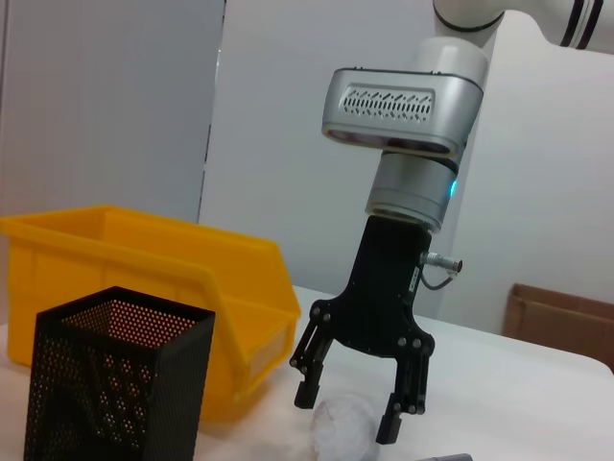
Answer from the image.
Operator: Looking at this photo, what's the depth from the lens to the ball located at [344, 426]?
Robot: Roughly 39.1 centimeters from the viewpoint.
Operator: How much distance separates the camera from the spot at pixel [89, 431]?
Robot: Looks like 30.4 centimeters.
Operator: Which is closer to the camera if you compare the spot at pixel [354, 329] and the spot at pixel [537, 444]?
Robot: The spot at pixel [354, 329] is closer to the camera.
